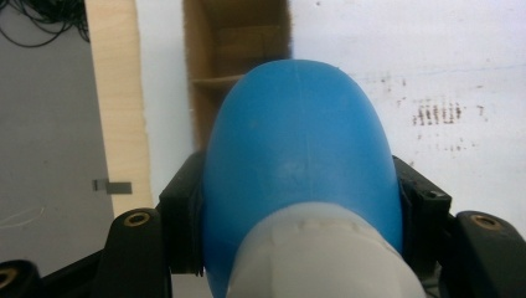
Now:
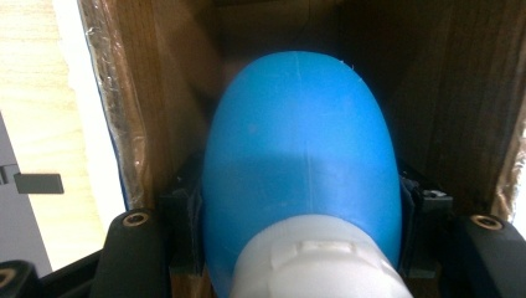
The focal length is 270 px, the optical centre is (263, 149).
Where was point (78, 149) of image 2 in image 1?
[144, 166]
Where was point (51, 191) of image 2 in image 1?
[125, 192]
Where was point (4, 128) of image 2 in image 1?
[105, 156]
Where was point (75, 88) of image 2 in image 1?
[147, 133]
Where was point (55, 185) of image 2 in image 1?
[128, 188]
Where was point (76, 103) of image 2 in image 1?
[146, 141]
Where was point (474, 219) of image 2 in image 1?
on the gripper
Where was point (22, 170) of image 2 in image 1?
[110, 180]
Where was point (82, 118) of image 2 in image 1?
[149, 149]
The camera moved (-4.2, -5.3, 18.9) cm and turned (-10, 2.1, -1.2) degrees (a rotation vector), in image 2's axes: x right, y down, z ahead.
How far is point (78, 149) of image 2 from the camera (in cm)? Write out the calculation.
Same point in image 1: (144, 166)
Lens distortion: small
Corrected for the turn = (144, 166) rotated by (10, -2.1, 1.2) degrees = (131, 116)
Parallax in x = 131 − 78 = 53 px
Pixels from centre = 131 − 263 = -132 px
Depth = (focal length × move right − pixels from centre × move ahead) ÷ parallax = (270 × (-4.2) − (-132) × 18.9) ÷ 53 = (-1134 − (-2494.8)) ÷ 53 = 1360.8 ÷ 53 = 25.7 cm
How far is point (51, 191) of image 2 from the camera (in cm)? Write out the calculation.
Same point in image 1: (125, 192)
Lens distortion: small
Corrected for the turn = (125, 192) rotated by (10, -2.1, 1.2) degrees = (114, 142)
Parallax in x = 114 − 51 = 63 px
Pixels from centre = 114 − 263 = -149 px
Depth = (focal length × move right − pixels from centre × move ahead) ÷ parallax = (270 × (-4.2) − (-149) × 18.9) ÷ 63 = (-1134 − (-2816.1)) ÷ 63 = 1682.1 ÷ 63 = 26.7 cm
